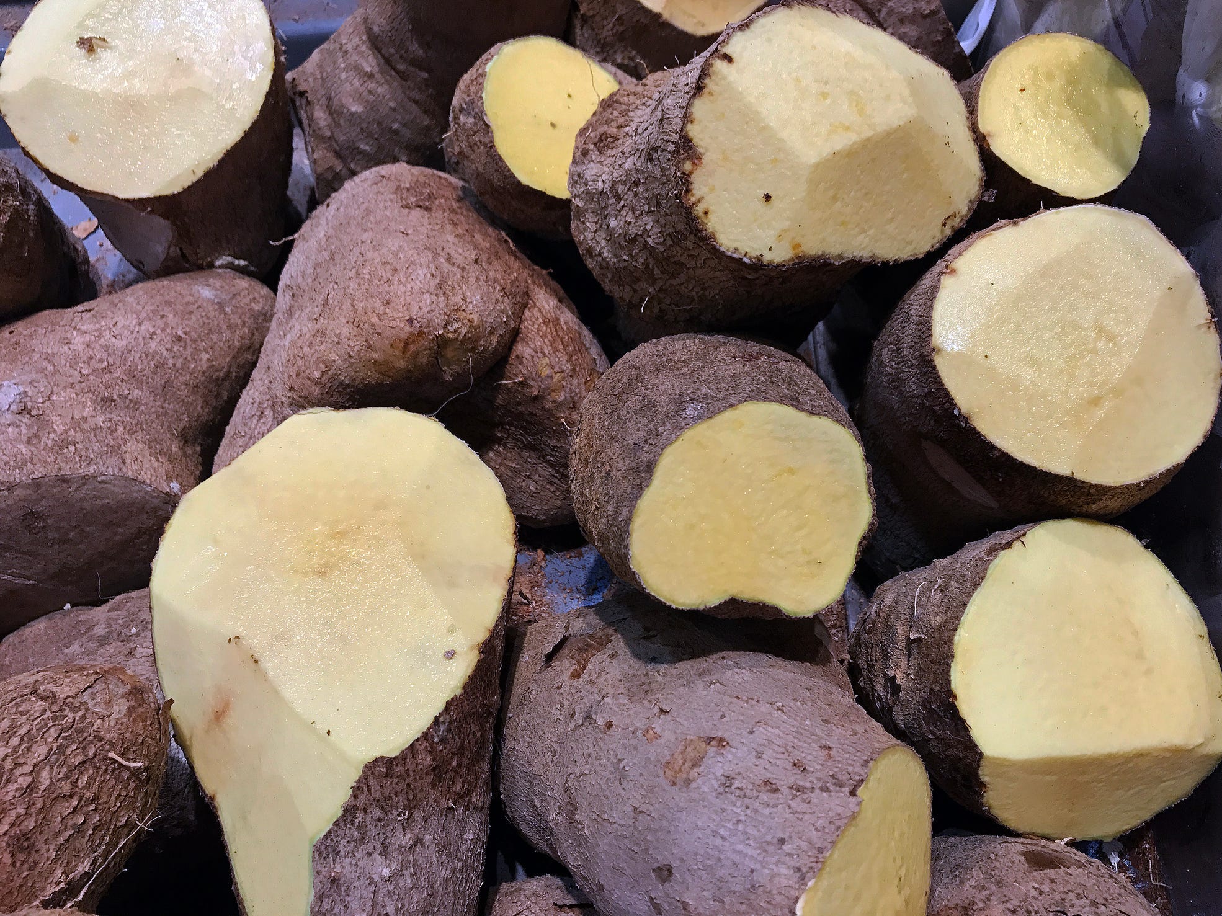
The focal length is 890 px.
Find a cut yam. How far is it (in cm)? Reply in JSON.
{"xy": [721, 479], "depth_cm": 27.8}
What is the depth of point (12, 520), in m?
0.349
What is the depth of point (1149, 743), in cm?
29.9
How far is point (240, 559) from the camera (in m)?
0.283
